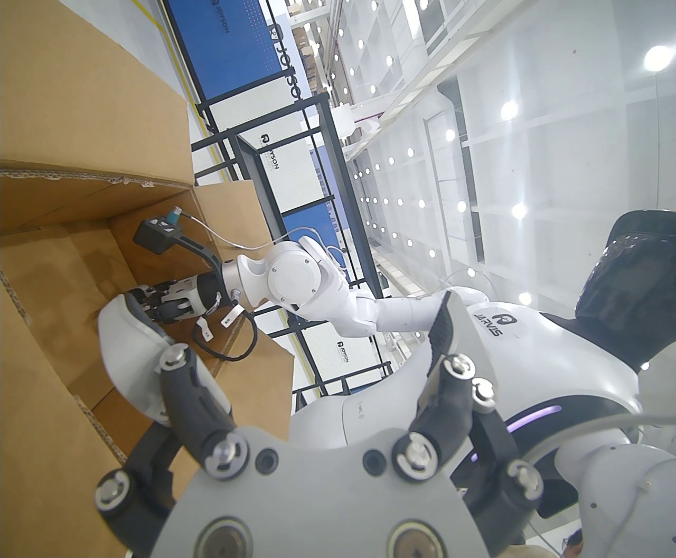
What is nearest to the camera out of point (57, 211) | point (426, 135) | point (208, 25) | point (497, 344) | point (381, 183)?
point (57, 211)

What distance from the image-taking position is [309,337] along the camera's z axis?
3.392 m

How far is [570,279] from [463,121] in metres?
3.537

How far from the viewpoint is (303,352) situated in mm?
3372

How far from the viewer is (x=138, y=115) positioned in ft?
0.822

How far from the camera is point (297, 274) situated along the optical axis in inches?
13.52

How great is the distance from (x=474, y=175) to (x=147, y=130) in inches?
237.25

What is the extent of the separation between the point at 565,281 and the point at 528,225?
112.2cm

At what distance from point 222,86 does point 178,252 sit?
9.895ft

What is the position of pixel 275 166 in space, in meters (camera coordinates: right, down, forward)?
(-0.528, -1.302, 2.796)

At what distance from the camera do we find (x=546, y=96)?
3.434m

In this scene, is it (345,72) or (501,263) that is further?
(345,72)

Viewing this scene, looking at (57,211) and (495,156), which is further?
(495,156)

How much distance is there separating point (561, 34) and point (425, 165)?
312.3 cm

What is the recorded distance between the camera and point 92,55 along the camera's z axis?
7.17 inches

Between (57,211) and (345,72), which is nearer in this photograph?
(57,211)

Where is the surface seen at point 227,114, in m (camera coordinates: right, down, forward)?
(-1.009, -1.777, 2.586)

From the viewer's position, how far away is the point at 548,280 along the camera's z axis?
4348mm

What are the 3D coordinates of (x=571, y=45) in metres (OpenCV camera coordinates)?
(3.359, -3.214, 2.913)

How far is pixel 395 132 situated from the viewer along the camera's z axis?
6.346 meters

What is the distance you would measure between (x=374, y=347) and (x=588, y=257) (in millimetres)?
3674

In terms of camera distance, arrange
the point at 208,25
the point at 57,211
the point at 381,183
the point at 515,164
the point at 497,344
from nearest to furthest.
the point at 57,211, the point at 497,344, the point at 208,25, the point at 515,164, the point at 381,183

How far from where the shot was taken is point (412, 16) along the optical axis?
4.306 m
